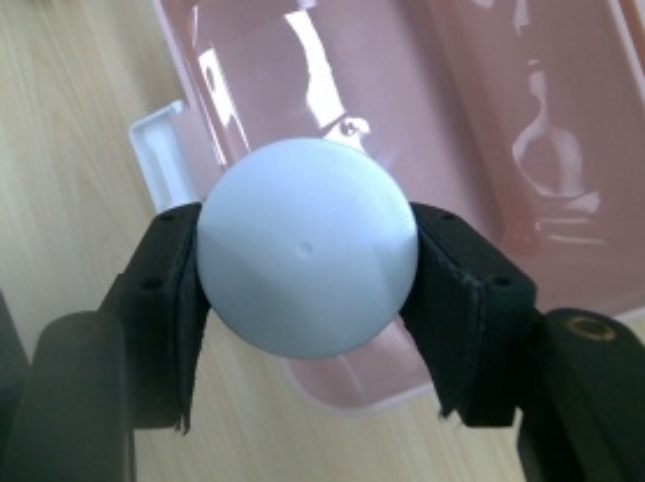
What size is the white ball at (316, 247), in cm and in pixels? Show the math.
Physical size ≈ 3.9 cm
Endpoints: (198, 247), (416, 247)
Apparent size = 416 - 198 = 218 px
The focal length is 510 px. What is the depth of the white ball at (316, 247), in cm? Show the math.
Distance = focal length * physical size / apparent size = 510 * 3.9 / 218 = 9.1 cm
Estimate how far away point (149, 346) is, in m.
0.07
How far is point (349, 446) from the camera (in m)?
0.31
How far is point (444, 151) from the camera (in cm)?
30.5
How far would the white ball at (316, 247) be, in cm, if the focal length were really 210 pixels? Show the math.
Distance = focal length * physical size / apparent size = 210 * 3.9 / 218 = 3.8 cm
